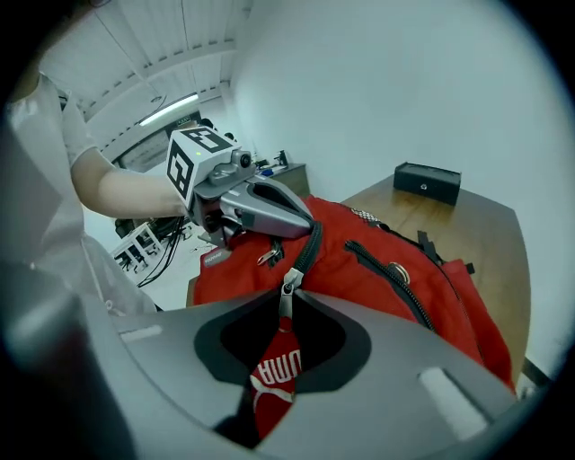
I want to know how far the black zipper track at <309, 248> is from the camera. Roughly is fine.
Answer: approx. 0.13 m
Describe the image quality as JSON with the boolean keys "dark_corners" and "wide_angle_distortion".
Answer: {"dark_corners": true, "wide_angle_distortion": true}
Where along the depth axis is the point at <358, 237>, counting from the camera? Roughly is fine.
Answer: approx. 0.15 m
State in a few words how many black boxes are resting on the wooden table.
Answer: Just one box.
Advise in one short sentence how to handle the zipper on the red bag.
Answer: Grip the pull tab firmly and draw it smoothly along the track while holding the fabric steady.
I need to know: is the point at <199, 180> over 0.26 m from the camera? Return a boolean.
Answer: false
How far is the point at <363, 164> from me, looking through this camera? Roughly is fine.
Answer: approx. 0.75 m
